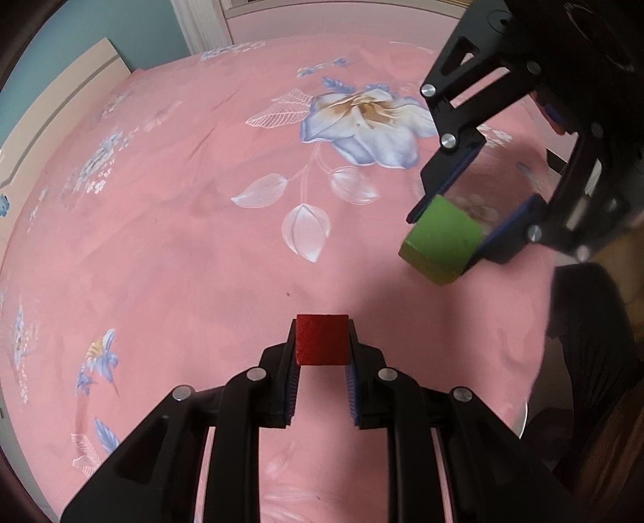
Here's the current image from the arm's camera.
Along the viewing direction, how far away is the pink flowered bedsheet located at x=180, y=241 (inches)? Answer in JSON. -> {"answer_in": 9.5}
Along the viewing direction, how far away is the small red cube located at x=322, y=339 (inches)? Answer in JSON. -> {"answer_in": 3.5}
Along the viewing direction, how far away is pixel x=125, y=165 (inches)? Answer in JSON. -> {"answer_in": 13.4}
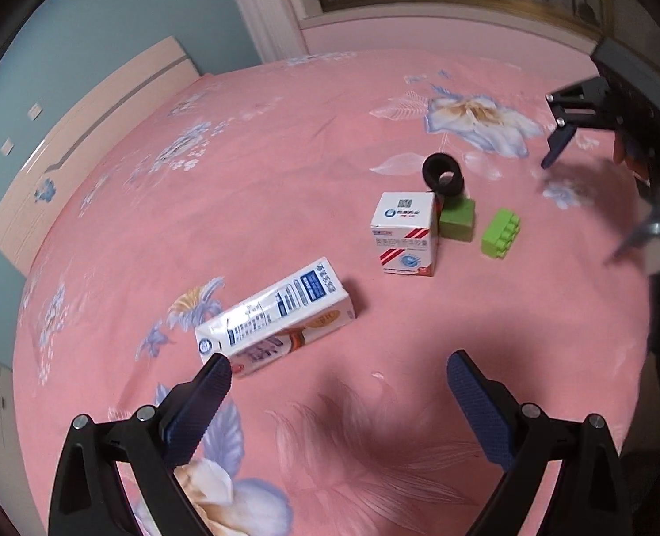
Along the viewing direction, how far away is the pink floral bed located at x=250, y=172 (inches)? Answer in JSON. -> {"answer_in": 14.9}
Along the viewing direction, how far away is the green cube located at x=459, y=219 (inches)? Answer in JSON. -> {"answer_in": 8.2}
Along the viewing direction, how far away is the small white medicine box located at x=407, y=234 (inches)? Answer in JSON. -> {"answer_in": 7.3}
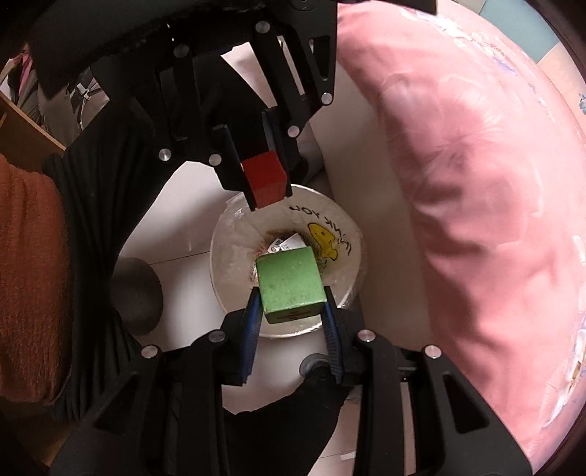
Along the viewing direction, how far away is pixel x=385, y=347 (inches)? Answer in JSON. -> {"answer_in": 2.7}
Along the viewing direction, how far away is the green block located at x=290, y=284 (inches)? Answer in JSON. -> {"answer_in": 4.0}
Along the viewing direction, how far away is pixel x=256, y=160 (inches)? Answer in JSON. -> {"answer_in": 4.7}
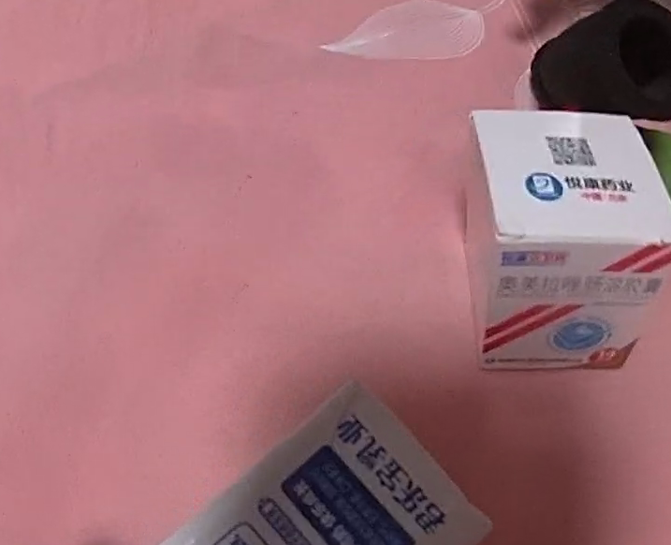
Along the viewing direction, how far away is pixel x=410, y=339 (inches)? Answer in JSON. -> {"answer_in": 6.1}
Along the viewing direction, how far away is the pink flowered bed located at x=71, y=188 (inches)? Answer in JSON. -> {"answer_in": 7.4}
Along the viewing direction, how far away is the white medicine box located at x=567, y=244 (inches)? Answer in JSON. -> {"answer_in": 4.3}
